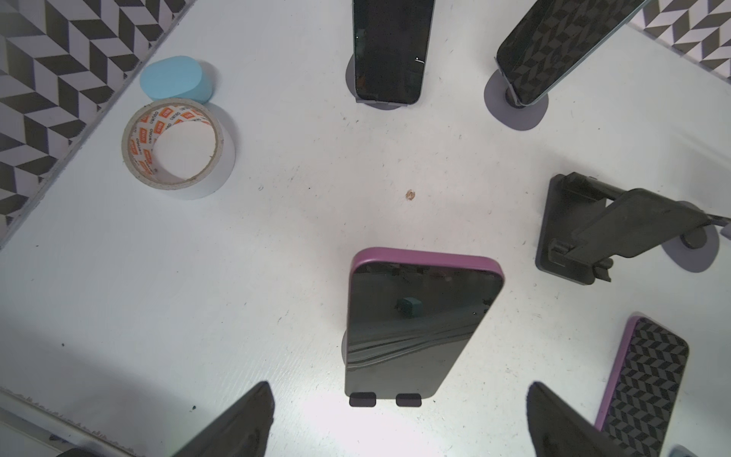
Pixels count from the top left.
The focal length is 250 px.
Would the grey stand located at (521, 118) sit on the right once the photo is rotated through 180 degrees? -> no
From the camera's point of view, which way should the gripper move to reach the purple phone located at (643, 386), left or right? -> right
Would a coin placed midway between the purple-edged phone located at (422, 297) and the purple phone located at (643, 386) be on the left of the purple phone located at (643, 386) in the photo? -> yes
